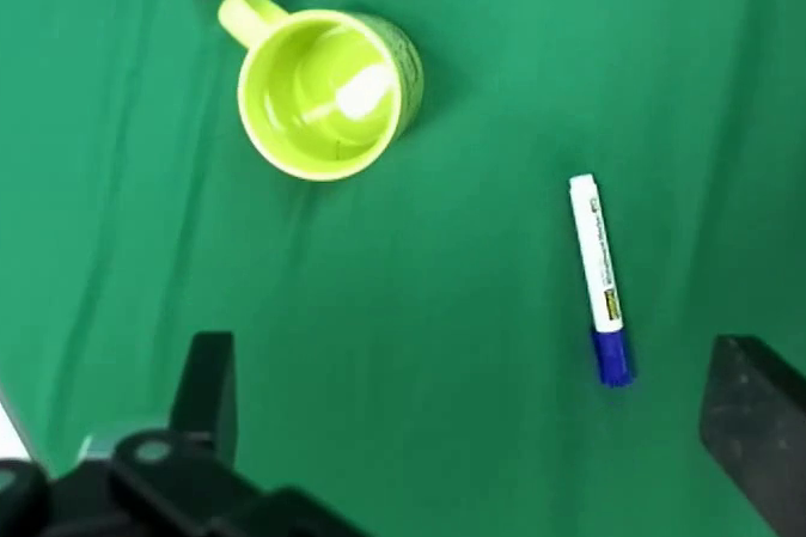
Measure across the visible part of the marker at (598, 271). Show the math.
True size ≈ 13.0 cm
Edges: (581, 174), (618, 386)
Apparent size = √((618 - 581)² + (386 - 174)²) = 215 px
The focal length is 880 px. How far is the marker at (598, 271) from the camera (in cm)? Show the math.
Depth = focal length · true size / apparent size = 880 · 13.0 / 215 = 53.2 cm
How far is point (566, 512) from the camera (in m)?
0.573
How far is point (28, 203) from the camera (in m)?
0.621
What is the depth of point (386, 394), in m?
0.585
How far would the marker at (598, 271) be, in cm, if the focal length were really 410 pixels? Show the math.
Depth = focal length · true size / apparent size = 410 · 13.0 / 215 = 24.8 cm
